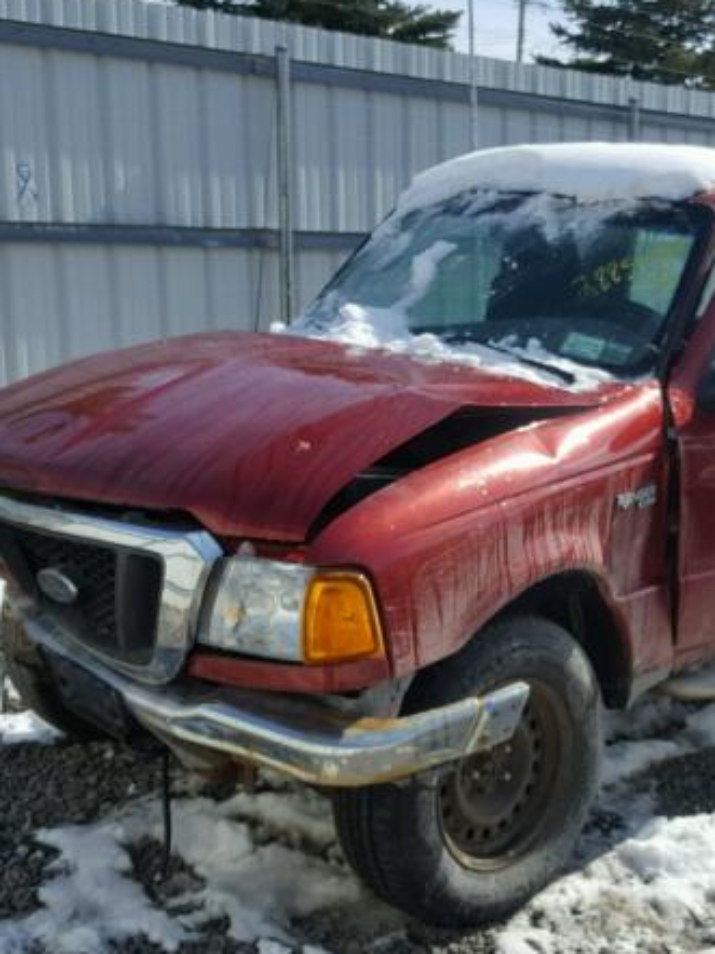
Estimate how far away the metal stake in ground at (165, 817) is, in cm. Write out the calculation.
Endpoints: (166, 753), (166, 878)
Real size ~ 33.4 cm
Size in the image = 878 - 753 = 125 px
Focal length ~ 1230 px
Distance = focal length * real size / size in the image = 1230 * 33.4 / 125 = 328.7 cm
